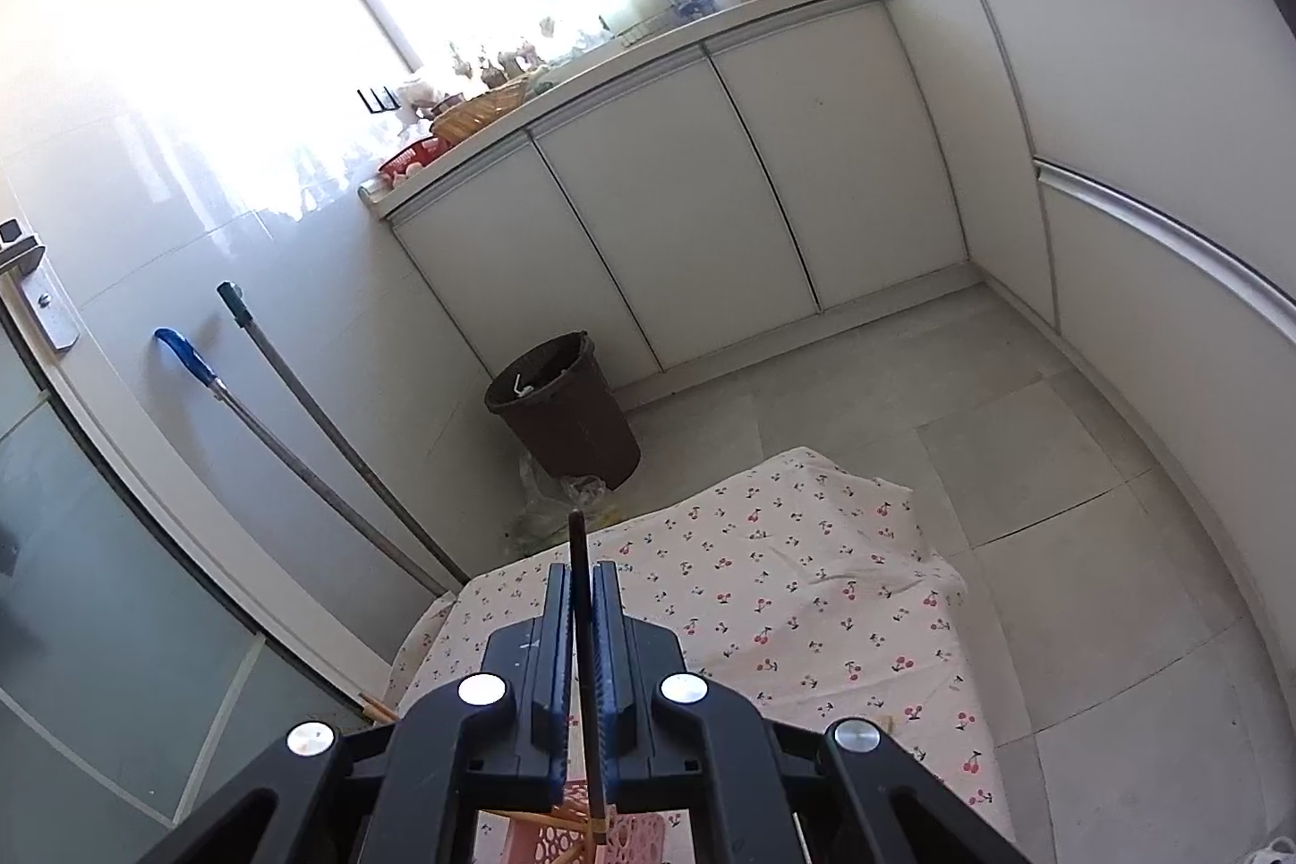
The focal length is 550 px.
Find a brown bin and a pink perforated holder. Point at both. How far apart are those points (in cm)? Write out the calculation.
Brown bin: at (556, 401), depth ≈ 107.4 cm
Pink perforated holder: at (630, 862), depth ≈ 29.5 cm
Offset in the image plane ≈ 37.8 cm
Depth offset = 107.4 - 29.5 = 77.9 cm
Straight-line distance = √(offset in the image plane² + depth offset²) = √(37.8² + 77.9²) = 86.6 cm
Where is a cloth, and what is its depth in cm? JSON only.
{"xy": [799, 583], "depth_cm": 46.5}
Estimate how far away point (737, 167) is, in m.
0.998
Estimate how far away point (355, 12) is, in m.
1.286
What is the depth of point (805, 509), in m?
0.529
